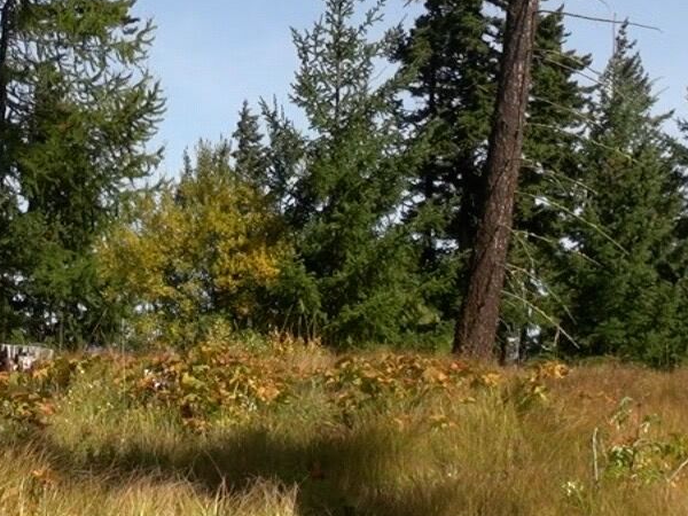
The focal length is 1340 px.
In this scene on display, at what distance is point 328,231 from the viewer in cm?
2330

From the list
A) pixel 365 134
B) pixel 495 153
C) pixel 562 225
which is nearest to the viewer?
pixel 495 153

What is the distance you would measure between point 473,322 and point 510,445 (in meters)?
4.33

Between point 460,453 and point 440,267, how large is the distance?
1890 centimetres

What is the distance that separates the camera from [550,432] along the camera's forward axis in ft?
30.5

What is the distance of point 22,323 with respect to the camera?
22.0 metres

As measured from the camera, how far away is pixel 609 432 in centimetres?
901

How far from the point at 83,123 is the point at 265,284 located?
5284 mm

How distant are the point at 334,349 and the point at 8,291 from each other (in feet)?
19.7

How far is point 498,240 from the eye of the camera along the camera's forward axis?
516 inches

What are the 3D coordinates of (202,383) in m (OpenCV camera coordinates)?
(-1.10, 0.96, 10.30)

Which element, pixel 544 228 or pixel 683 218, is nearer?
pixel 544 228

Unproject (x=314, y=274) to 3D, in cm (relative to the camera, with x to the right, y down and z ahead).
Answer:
(-55, 28, 2374)

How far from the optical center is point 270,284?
81.3 ft

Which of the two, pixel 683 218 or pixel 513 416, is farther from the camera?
pixel 683 218

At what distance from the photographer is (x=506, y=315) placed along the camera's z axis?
20.6 metres

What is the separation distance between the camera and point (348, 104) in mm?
24213

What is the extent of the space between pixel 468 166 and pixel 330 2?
6.82m

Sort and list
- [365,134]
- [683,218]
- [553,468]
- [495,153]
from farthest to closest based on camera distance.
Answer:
[683,218] → [365,134] → [495,153] → [553,468]

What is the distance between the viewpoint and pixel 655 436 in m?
9.01

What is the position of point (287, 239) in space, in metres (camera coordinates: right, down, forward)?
(-1.11, -0.37, 25.66)

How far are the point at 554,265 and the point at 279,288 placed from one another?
694cm

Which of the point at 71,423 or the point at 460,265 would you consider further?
the point at 460,265
